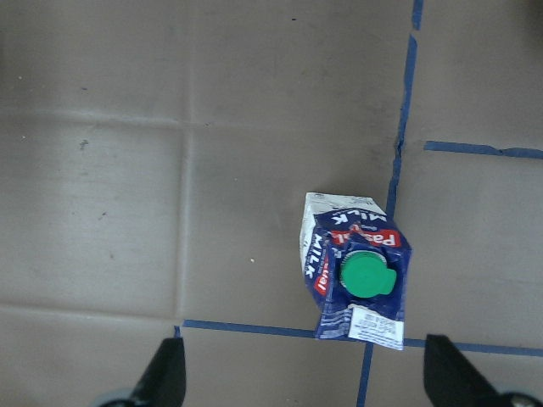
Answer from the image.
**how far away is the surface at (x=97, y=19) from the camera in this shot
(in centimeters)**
Roughly 42.2 cm.

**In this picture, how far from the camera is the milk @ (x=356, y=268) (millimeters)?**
Roughly 271 mm.

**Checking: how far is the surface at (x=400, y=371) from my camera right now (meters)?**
Roughly 0.492 m.

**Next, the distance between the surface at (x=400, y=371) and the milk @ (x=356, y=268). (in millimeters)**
Roughly 295 mm.

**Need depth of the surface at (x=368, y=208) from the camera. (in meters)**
Roughly 0.398 m.

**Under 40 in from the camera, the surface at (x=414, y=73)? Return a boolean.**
True

